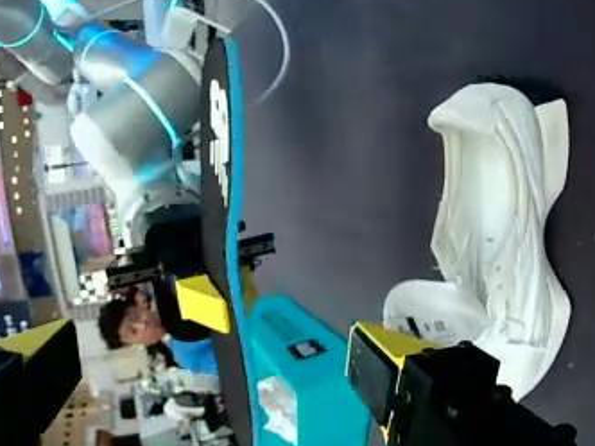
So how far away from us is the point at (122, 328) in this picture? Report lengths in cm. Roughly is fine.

138 centimeters.

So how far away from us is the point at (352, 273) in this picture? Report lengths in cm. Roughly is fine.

60 centimeters.

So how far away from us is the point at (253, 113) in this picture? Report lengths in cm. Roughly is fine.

85 centimeters.

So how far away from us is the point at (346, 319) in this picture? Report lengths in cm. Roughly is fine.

63 centimeters.

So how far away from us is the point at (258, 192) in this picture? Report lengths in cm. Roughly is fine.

91 centimeters.

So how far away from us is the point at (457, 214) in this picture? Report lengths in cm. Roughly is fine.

29 centimeters.

